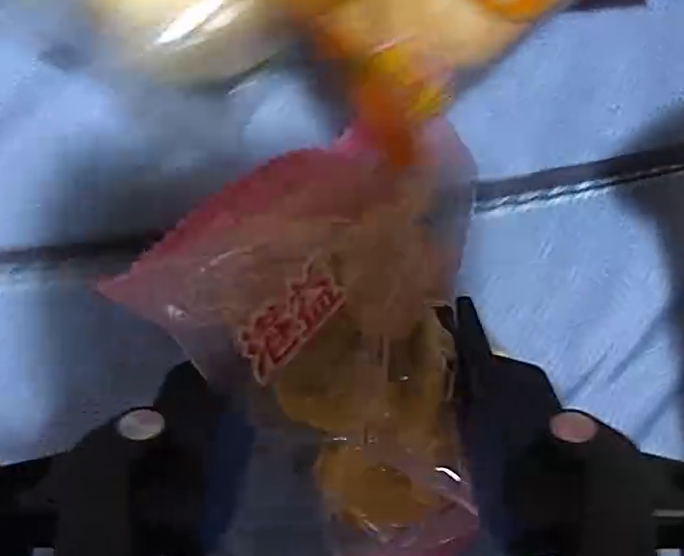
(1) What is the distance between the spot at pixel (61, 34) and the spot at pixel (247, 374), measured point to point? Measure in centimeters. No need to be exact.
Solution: approximately 10 centimeters
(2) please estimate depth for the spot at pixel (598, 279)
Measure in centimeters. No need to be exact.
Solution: approximately 15 centimeters
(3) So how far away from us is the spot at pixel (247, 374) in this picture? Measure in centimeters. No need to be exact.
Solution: approximately 9 centimeters
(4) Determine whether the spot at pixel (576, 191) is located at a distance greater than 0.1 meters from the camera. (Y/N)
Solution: Y
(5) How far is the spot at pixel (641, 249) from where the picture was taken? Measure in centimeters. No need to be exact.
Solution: approximately 15 centimeters
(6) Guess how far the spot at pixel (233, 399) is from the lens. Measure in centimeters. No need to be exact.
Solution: approximately 9 centimeters
